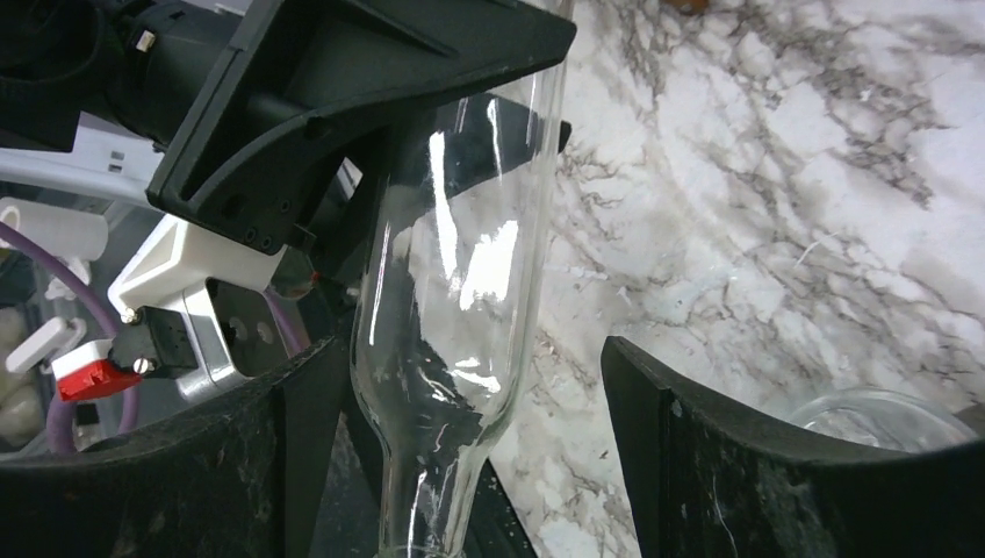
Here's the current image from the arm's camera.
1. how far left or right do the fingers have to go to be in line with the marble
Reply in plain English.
Approximately 8.2 inches right.
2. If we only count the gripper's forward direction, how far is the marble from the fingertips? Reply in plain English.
Looks like 7.4 inches.
